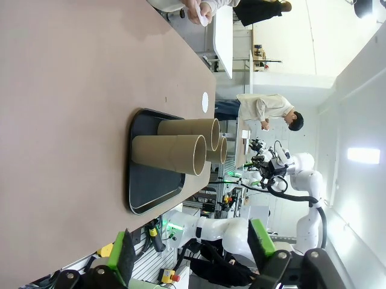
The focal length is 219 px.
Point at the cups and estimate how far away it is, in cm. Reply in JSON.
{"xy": [172, 158], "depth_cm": 43.7}
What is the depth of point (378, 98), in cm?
215.5
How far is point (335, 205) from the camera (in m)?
3.174
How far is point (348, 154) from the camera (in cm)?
296.8
